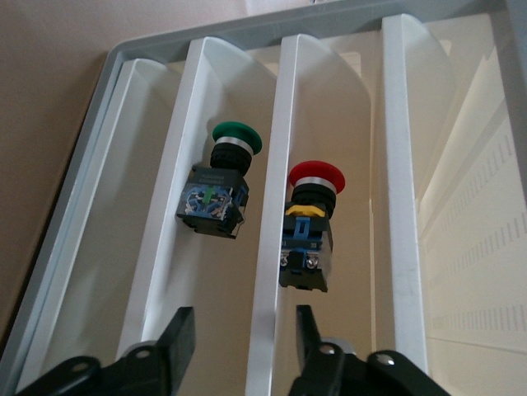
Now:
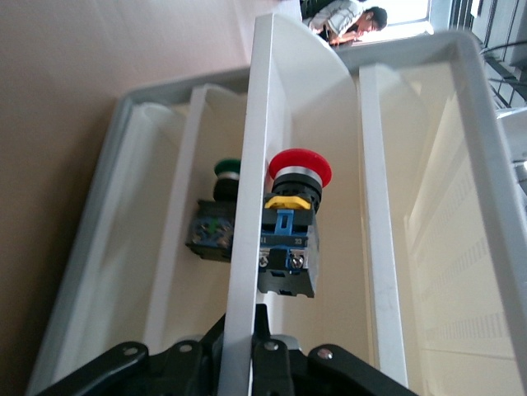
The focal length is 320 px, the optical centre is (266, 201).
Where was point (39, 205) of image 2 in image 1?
[11, 165]
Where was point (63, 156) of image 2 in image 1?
[41, 112]
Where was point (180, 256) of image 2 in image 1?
[171, 229]
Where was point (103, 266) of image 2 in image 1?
[86, 237]
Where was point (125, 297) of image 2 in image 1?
[111, 273]
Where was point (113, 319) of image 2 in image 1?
[97, 296]
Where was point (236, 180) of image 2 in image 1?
[237, 146]
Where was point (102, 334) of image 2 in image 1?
[84, 312]
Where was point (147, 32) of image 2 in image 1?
out of view
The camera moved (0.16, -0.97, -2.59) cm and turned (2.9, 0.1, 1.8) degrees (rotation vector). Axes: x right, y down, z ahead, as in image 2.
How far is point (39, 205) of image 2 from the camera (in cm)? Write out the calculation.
Match in image 1: (11, 165)
Lens distortion: small
Corrected for the turn = (11, 165) rotated by (-2.9, -0.1, -1.8) degrees = (10, 189)
Parallax in x = 10 − 39 = -29 px
Pixels from centre = 10 − 266 = -256 px
Depth = (focal length × move right − pixels from centre × move ahead) ÷ parallax = (320 × 0.16 − (-256) × (-2.59)) ÷ (-29) = (51.2 − 663.04) ÷ (-29) = -611.84 ÷ (-29) = 21.1 cm
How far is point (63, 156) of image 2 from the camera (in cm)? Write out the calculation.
Match in image 1: (41, 112)
Lens distortion: small
Corrected for the turn = (41, 112) rotated by (-2.9, -0.1, -1.8) degrees = (40, 136)
Parallax in x = 40 − 63 = -23 px
Pixels from centre = 40 − 266 = -226 px
Depth = (focal length × move right − pixels from centre × move ahead) ÷ parallax = (320 × 0.16 − (-226) × (-2.59)) ÷ (-23) = (51.2 − 585.34) ÷ (-23) = -534.14 ÷ (-23) = 23.2 cm
